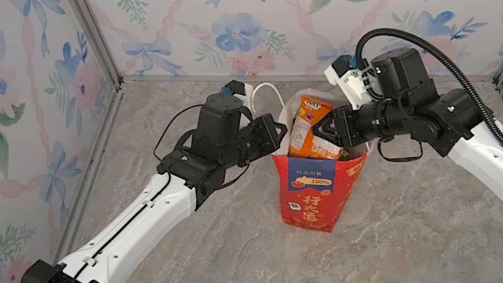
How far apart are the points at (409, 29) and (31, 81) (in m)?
0.956
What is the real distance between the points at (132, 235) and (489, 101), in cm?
106.7
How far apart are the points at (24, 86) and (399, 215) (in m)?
0.877
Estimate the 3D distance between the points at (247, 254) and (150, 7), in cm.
68.3
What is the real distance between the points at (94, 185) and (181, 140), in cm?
52.6
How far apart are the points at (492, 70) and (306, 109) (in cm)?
77.2
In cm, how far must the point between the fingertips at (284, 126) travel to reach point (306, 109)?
5.6
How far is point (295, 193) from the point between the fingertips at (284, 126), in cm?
13.6
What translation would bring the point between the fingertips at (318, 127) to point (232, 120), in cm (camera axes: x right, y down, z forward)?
-14.1, -1.4, -12.1
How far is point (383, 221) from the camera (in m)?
0.946
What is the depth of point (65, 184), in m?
0.999
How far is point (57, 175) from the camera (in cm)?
96.3
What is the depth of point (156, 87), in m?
1.211
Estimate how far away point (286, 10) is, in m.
1.089
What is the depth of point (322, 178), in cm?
76.1
